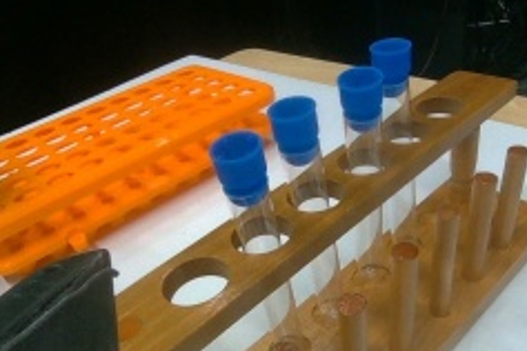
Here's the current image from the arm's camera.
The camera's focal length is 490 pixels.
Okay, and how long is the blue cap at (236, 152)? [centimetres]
2.2
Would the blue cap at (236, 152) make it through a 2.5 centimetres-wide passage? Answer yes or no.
Yes
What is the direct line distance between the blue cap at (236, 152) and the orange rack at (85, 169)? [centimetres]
21.3
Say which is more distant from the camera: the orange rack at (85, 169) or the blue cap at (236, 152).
orange rack
